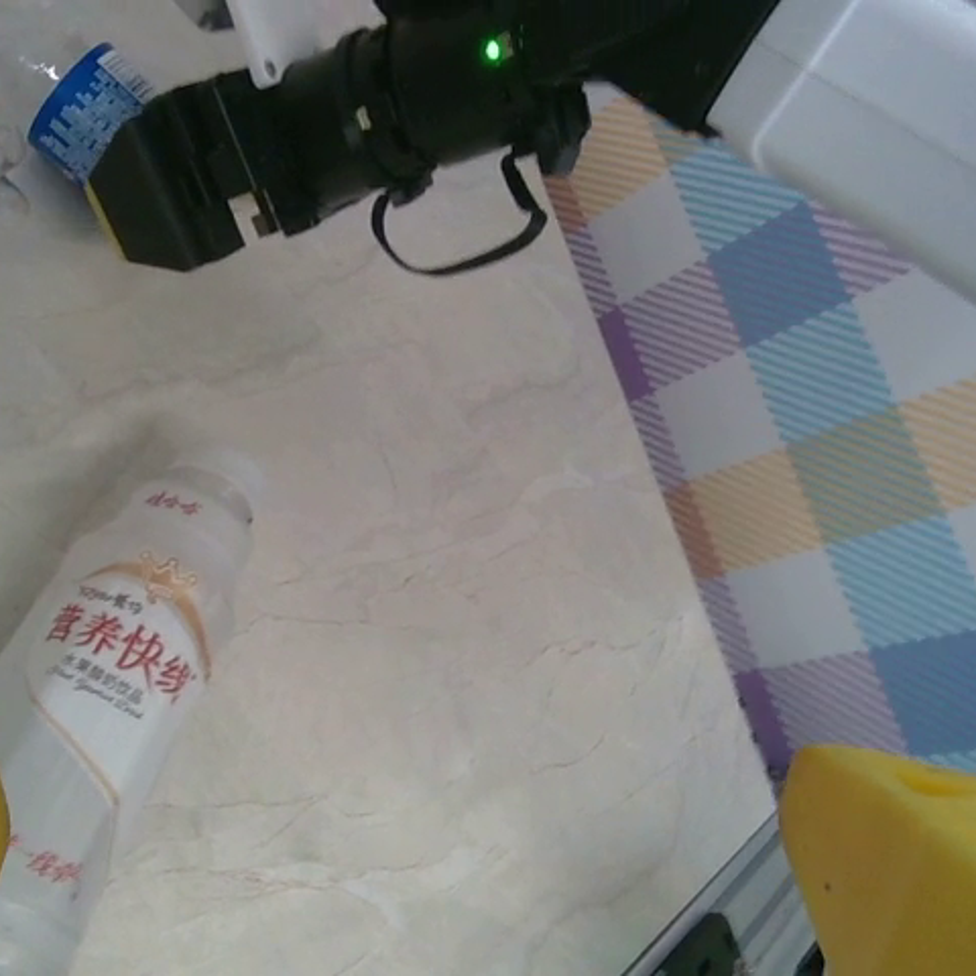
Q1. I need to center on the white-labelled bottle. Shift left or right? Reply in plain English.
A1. With the gripper as reference, the white-labelled bottle sits to the left.

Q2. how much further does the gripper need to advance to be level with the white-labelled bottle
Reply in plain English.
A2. The axial distance from the jaws to the white-labelled bottle is 134 mm.

